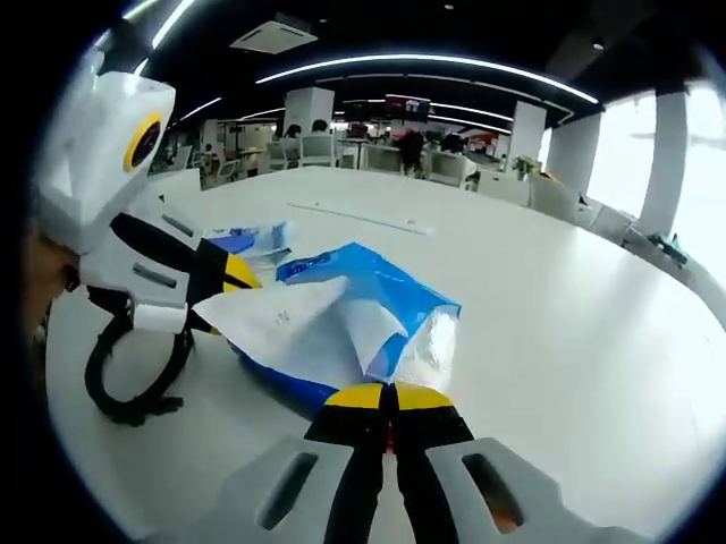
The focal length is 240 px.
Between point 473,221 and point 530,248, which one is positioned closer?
point 530,248

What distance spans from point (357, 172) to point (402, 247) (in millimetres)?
739

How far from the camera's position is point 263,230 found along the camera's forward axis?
1.004 ft

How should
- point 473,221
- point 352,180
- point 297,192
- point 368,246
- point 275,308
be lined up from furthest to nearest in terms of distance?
1. point 352,180
2. point 297,192
3. point 473,221
4. point 368,246
5. point 275,308

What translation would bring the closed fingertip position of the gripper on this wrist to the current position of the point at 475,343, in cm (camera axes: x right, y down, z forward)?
(6.8, 0.2, 6.1)

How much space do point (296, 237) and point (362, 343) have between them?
25.8cm

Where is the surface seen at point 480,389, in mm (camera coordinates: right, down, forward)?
(70, 81, 149)

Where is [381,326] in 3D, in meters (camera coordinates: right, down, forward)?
(-0.001, 0.026, 0.123)

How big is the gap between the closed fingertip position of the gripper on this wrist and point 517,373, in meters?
0.106

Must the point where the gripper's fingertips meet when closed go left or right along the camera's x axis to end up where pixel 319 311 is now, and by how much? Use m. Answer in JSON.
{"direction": "left", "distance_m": 0.045}

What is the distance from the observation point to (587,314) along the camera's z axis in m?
0.237

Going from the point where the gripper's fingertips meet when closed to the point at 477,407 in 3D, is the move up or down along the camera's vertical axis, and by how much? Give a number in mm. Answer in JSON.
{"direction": "down", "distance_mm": 33}

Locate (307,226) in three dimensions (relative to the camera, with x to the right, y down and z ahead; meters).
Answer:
(-0.122, -0.082, 0.372)

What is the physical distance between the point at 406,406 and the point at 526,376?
133 mm

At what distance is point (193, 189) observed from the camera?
1.463 metres

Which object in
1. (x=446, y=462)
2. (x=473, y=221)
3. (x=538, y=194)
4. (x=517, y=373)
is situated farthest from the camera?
(x=538, y=194)

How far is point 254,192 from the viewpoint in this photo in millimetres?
573

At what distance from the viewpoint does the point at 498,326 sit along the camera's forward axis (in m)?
0.209

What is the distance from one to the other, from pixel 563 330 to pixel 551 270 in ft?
0.572

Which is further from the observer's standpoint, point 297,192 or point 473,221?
point 297,192

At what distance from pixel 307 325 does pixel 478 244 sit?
0.343 m

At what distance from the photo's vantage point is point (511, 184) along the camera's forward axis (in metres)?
2.632

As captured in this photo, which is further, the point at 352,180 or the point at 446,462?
the point at 352,180

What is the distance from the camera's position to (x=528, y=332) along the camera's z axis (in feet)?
0.669

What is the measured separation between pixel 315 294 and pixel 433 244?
0.870ft

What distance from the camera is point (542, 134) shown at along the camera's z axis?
342.5cm

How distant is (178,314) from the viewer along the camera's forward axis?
0.275 feet
